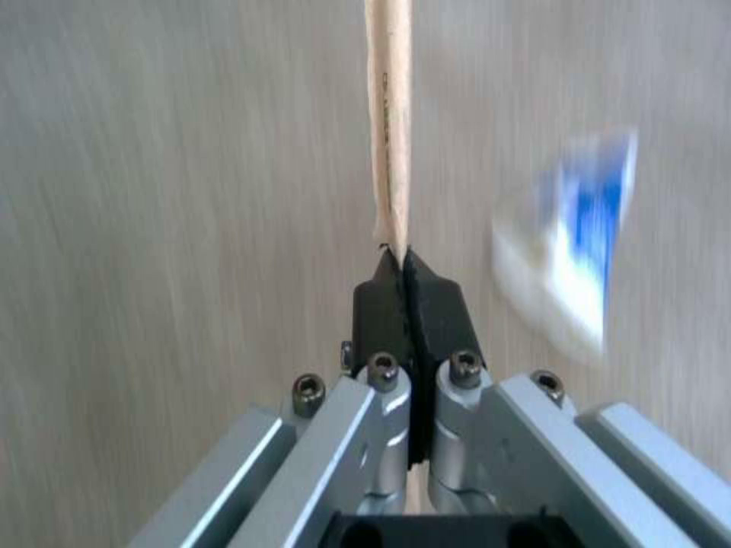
depth of the spot at x=458, y=405 Answer: 3.5 inches
Given the spot at x=661, y=403 and the spot at x=160, y=313, return the one closer to the camera. Answer: The spot at x=160, y=313
Could you estimate how far the spot at x=132, y=113 is from the camera? Answer: 12.1 inches
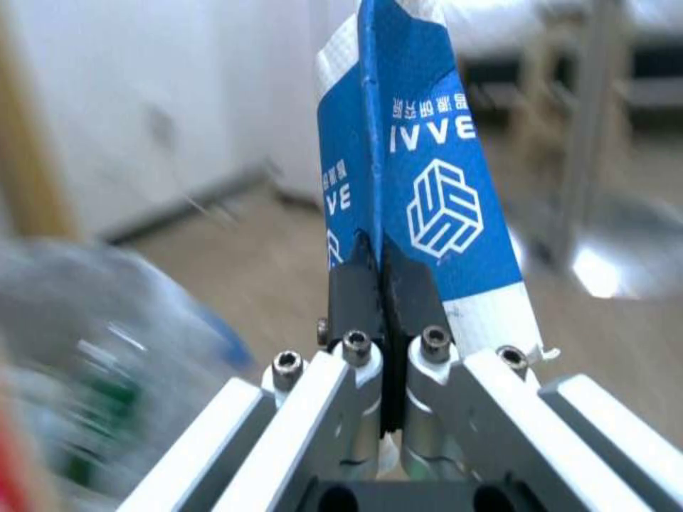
depth of the spot at x=538, y=92 Answer: 53.2 inches
Given the spot at x=246, y=185 and the spot at x=108, y=199, return the one closer to the camera. Answer: The spot at x=108, y=199
Could you estimate how far the spot at x=293, y=98 is from the camera? Answer: 48.9 inches
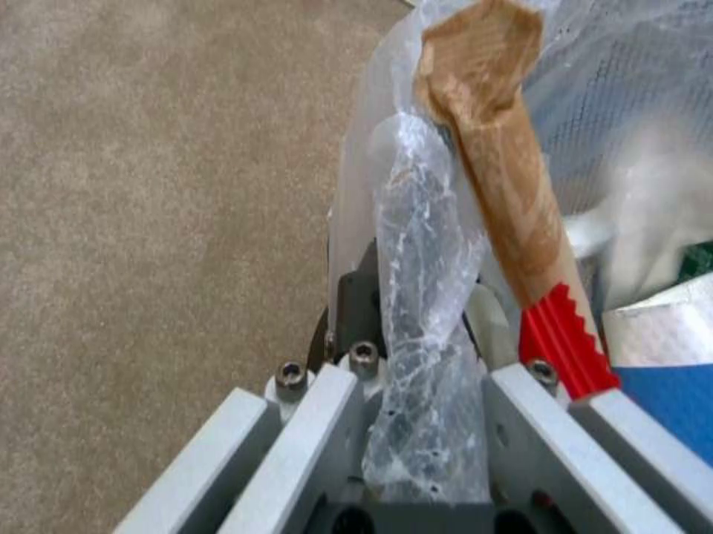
depth of the spot at x=185, y=331 Answer: 14.6 inches
Given the spot at x=256, y=367 and the spot at x=227, y=102, return the one closer to the camera. Answer: The spot at x=256, y=367
Could you estimate how far the spot at x=223, y=446 is from the camera? Answer: 2.8 inches
